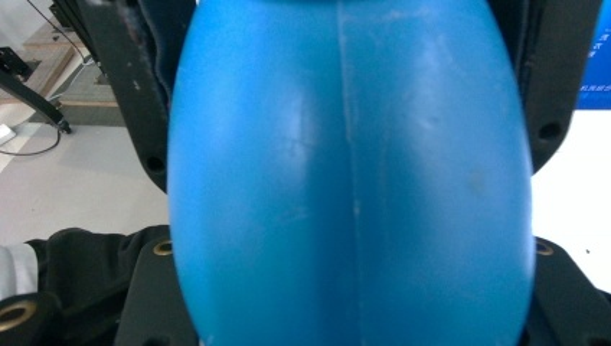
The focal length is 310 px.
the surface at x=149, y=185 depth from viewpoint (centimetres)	111
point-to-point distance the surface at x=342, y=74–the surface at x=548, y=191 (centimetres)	28
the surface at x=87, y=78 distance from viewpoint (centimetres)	147
